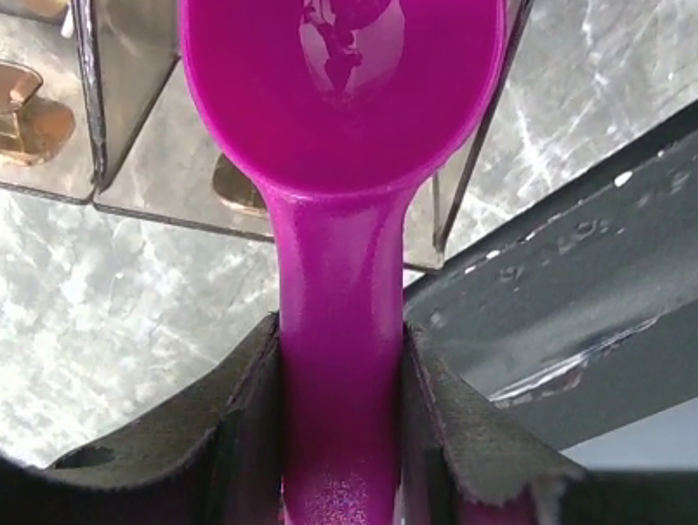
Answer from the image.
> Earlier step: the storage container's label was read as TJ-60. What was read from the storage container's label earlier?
The label was read as TJ-60.
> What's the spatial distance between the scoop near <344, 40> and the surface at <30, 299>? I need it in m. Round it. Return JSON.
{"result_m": 0.23}
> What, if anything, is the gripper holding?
It is holding a magenta scoop by its handle.
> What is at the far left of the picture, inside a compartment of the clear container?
A shiny copper-coloured metal piece
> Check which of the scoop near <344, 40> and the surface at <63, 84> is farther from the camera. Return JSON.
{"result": "surface at <63, 84>"}
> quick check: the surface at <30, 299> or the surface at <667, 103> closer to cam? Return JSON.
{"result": "surface at <667, 103>"}
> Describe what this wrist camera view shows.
A glossy magenta scoop is held between dark gripper fingers, with its bowl toward the top of the view. Behind it is a clear divided container with shiny copper-coloured pieces inside, resting on a grey marbled surface. A dark grey bar-like edge runs diagonally along the right side.
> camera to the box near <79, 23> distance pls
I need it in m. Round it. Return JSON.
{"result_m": 0.13}
